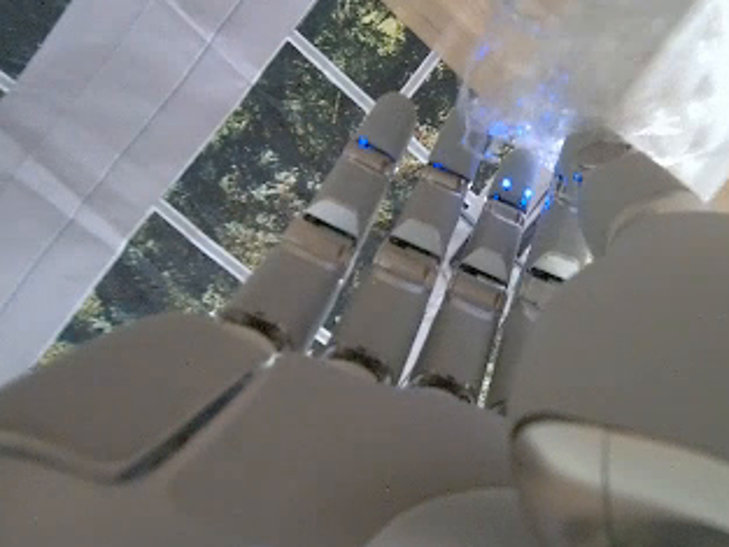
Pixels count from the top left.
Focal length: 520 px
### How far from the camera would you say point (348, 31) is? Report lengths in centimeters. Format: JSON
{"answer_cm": 53.2}

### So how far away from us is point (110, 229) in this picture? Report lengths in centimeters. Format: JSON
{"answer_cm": 58.4}

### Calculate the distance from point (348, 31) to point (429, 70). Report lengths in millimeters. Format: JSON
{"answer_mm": 85}

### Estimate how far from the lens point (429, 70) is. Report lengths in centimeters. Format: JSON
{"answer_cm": 52.4}

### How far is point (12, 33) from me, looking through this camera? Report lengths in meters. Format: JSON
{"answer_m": 0.573}

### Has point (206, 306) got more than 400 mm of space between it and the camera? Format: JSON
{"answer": true}

